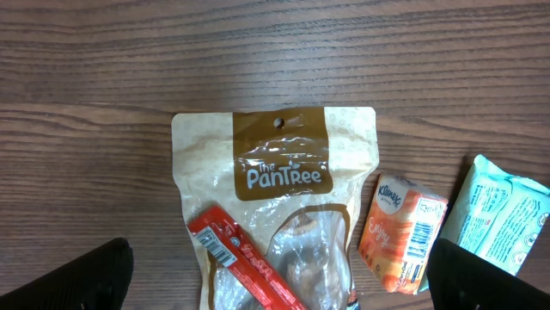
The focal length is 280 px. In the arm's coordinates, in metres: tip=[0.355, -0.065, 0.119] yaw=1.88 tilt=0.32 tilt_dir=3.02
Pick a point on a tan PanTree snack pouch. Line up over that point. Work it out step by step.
Tan PanTree snack pouch: pixel (278, 164)
Where the gripper would land: (254, 178)
Gap right in the picture ~ 0.017 m
Gap up in the picture ~ 0.009 m
Picture right, in the arm's axes = (cos(yaw), sin(yaw)) = (cos(1.88), sin(1.88)) = (-0.304, 0.953)
Picture up, in the arm's axes = (-sin(yaw), cos(yaw)) = (-0.953, -0.304)
Move = gap right * picture right + gap up * picture up = 0.017 * (-0.304, 0.953) + 0.009 * (-0.953, -0.304) = (-0.014, 0.013) m
Goal = tip + move = (0.355, -0.065) + (-0.014, 0.013) = (0.341, -0.052) m
Length of the move = sqrt((-0.014)**2 + 0.013**2) = 0.019 m
Lined up already (within 0.02 m)? 0.019 < 0.02, so yes
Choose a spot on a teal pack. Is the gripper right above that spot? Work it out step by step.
Teal pack: pixel (501, 209)
Where the gripper would land: (254, 178)
Gap right in the picture ~ 0.202 m
Gap up in the picture ~ -0.031 m
Picture right, in the arm's axes = (cos(yaw), sin(yaw)) = (cos(1.88), sin(1.88)) = (-0.304, 0.953)
Picture up, in the arm's axes = (-sin(yaw), cos(yaw)) = (-0.953, -0.304)
Move = gap right * picture right + gap up * picture up = 0.202 * (-0.304, 0.953) + (-0.031) * (-0.953, -0.304) = (-0.032, 0.202) m
Goal = tip + move = (0.355, -0.065) + (-0.032, 0.202) = (0.323, 0.137) m
Length of the move = sqrt((-0.032)**2 + 0.202**2) = 0.205 m
Lined up (within 0.02 m)? 0.205 >= 0.02, so no
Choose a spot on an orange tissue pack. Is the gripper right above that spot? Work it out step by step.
Orange tissue pack: pixel (407, 207)
Where the gripper would land: (254, 178)
Gap right in the picture ~ 0.103 m
Gap up in the picture ~ -0.017 m
Picture right, in the arm's axes = (cos(yaw), sin(yaw)) = (cos(1.88), sin(1.88)) = (-0.304, 0.953)
Picture up, in the arm's axes = (-sin(yaw), cos(yaw)) = (-0.953, -0.304)
Move = gap right * picture right + gap up * picture up = 0.103 * (-0.304, 0.953) + (-0.017) * (-0.953, -0.304) = (-0.015, 0.103) m
Goal = tip + move = (0.355, -0.065) + (-0.015, 0.103) = (0.340, 0.038) m
Length of the move = sqrt((-0.015)**2 + 0.103**2) = 0.104 m
Lined up (within 0.02 m)? 0.104 >= 0.02, so no
